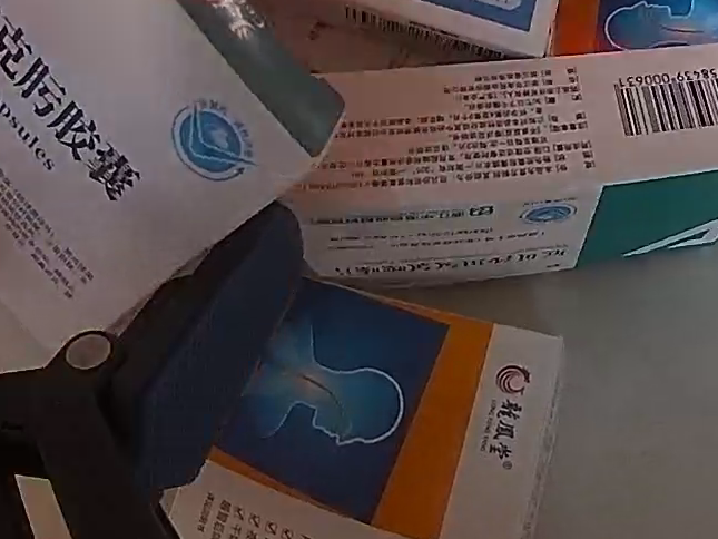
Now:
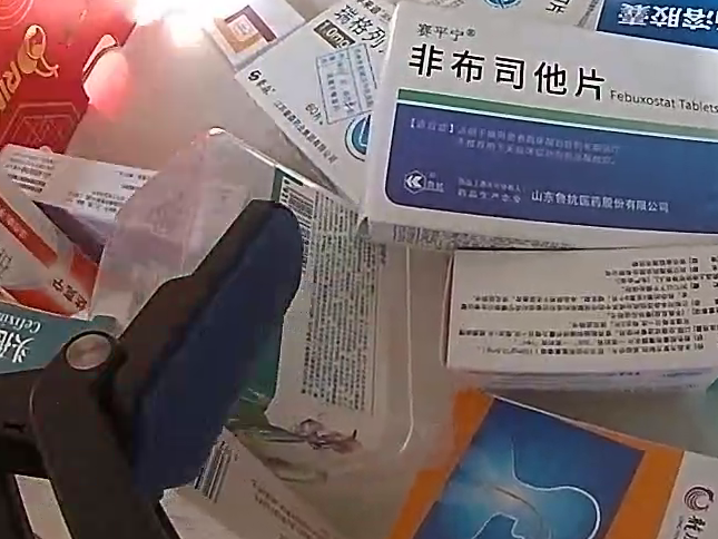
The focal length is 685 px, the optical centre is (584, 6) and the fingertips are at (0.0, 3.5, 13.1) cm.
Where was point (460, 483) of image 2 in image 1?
[265, 373]
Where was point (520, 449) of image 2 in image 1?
[319, 329]
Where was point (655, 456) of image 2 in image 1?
[461, 330]
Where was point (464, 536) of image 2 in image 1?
[266, 429]
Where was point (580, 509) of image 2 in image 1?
[381, 394]
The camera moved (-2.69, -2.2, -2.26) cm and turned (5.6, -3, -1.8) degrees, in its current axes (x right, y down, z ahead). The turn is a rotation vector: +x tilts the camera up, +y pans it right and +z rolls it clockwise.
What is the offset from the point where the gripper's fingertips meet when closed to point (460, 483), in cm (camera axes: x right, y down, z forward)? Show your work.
In image 1: (265, 373)
Lens distortion: too large to triangulate
Estimated depth ≈ 14.2 cm
Right of the camera ≈ -3.2 cm
Down from the camera ≈ 12.2 cm
From the fingertips = (right, down, depth) - fingertips = (-3.2, 12.2, 14.2) - (0.0, 3.5, 13.1) = (-3.2, 8.7, 1.1) cm
Between the fingers? no
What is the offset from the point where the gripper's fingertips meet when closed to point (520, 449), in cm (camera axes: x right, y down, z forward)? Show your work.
In image 1: (319, 329)
Lens distortion: too large to triangulate
Estimated depth ≈ 15.0 cm
Right of the camera ≈ -1.7 cm
Down from the camera ≈ 11.5 cm
From the fingertips = (right, down, depth) - fingertips = (-1.7, 11.5, 15.0) - (0.0, 3.5, 13.1) = (-1.7, 8.0, 1.9) cm
Between the fingers? no
